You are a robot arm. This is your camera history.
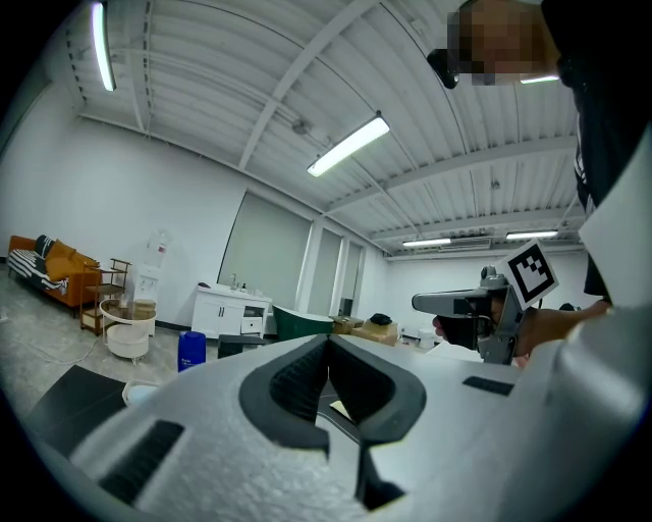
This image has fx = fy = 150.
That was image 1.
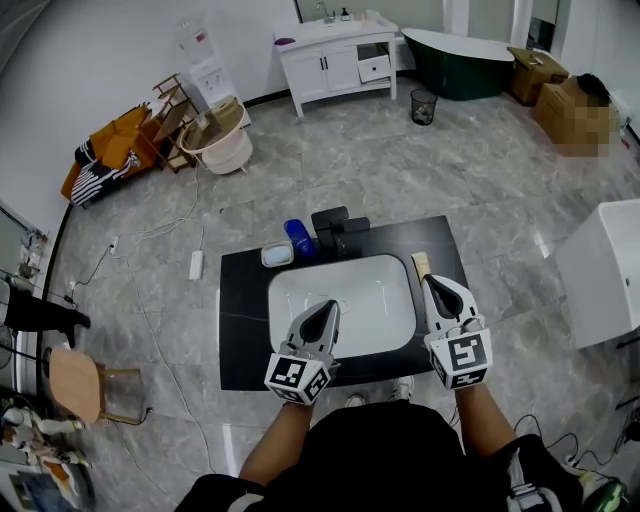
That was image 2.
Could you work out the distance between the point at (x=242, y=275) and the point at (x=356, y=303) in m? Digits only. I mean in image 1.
3.19

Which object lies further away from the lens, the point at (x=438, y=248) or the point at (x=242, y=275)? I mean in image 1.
point at (x=438, y=248)

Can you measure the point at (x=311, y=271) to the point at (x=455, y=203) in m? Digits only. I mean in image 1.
3.23

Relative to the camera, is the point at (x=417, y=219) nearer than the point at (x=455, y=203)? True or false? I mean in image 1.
False.

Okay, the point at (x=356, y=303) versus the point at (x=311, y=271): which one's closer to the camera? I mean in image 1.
point at (x=311, y=271)

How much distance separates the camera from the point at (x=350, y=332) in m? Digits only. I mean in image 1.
2.87

